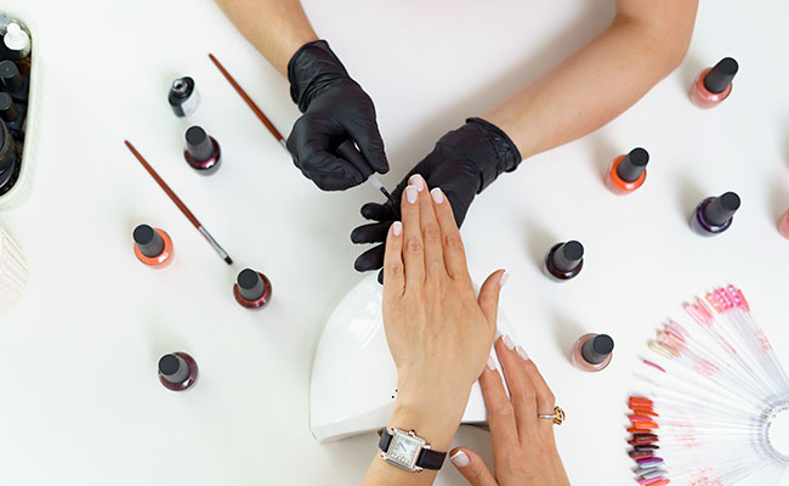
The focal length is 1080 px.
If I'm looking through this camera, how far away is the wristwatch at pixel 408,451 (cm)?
76.0
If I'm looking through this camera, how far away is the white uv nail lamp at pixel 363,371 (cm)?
79.5
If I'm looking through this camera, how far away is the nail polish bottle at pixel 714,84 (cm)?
92.0
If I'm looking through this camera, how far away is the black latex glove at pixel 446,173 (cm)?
86.0
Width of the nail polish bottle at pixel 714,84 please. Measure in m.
0.030
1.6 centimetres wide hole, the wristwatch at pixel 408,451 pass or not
No
